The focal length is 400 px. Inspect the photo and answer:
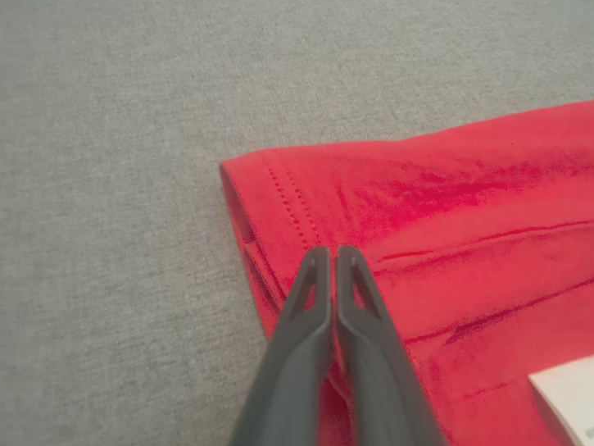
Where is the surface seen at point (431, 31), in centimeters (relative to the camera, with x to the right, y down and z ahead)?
(7.8, -11.1, 22.4)

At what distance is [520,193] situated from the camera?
144 millimetres

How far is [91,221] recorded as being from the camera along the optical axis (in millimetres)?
146

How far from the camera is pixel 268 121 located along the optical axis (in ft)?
0.58

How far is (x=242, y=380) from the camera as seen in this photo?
0.12 m

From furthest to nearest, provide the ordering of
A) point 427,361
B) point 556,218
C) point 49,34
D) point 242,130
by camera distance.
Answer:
point 49,34 > point 242,130 > point 556,218 > point 427,361

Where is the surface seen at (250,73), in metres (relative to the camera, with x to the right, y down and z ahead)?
(-0.022, -0.071, 0.192)

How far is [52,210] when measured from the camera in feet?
0.48

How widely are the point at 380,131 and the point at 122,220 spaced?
0.11 meters

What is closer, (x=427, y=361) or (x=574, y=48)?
(x=427, y=361)

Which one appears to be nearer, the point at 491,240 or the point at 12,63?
the point at 491,240

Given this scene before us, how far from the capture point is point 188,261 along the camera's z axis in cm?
13.9

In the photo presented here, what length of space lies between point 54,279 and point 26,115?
3.10 inches

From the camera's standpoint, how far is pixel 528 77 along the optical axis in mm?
207

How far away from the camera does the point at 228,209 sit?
14.9 cm

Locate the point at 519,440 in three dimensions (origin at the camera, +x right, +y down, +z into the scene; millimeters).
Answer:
(59, 59, 105)

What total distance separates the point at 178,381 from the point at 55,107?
0.13m

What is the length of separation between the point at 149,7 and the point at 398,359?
0.23m

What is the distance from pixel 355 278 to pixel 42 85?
0.17 m

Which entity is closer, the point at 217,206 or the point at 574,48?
the point at 217,206

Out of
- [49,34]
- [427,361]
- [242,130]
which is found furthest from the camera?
[49,34]

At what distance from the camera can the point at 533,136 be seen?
0.16 metres

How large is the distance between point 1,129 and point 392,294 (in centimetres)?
16.1
